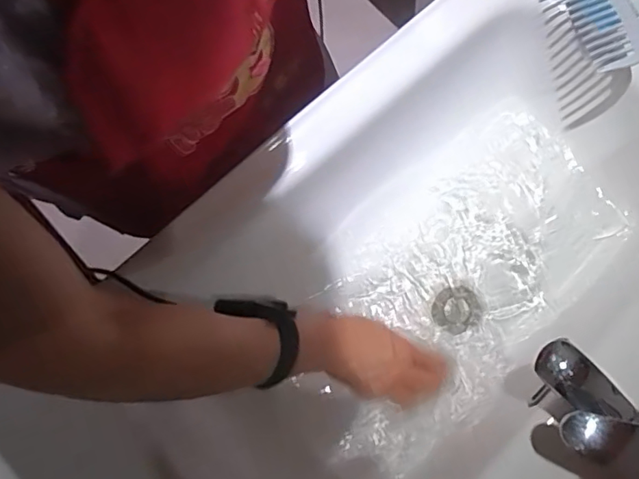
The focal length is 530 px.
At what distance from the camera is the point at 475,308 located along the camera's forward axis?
63.9 cm

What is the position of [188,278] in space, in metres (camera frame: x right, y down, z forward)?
(-0.126, 0.038, 0.563)

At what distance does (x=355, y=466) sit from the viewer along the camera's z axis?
25.96 inches

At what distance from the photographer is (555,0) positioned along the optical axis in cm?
55.0

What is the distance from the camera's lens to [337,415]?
2.253ft

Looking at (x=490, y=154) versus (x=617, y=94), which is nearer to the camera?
(x=617, y=94)

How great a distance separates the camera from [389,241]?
0.66 meters

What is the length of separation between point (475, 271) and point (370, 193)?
0.16 meters

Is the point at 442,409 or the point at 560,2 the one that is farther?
the point at 442,409

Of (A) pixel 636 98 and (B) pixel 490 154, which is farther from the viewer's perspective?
(B) pixel 490 154

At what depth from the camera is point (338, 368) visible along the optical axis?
562mm

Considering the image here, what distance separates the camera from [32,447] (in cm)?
55.3

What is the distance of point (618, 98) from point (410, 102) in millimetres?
244

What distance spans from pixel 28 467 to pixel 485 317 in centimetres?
48.1

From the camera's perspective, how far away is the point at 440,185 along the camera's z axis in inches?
25.97

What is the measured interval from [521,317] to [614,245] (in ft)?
0.47

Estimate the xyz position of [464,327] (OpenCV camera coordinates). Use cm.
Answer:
(17.9, 10.8, 63.7)

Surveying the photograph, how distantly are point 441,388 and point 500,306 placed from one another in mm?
125

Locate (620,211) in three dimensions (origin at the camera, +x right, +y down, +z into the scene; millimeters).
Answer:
(363, -34, 592)

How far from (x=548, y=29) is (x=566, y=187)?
19.3cm

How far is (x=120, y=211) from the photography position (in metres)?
0.58
